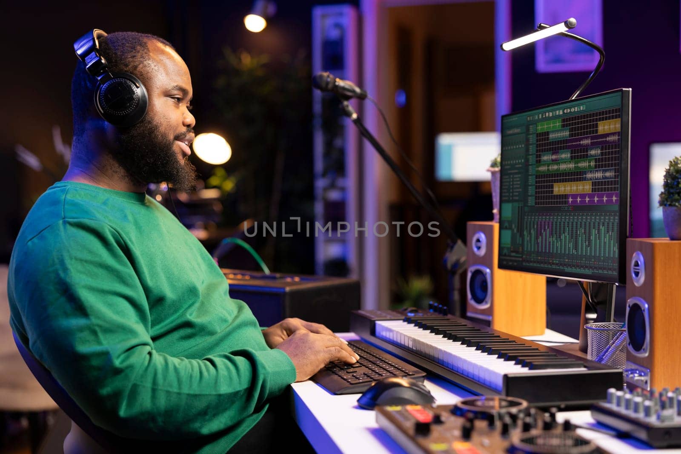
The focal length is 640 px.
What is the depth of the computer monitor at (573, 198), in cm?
131.1
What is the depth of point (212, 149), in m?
2.48
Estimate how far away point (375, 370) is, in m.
1.15
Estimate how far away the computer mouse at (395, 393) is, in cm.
95.9
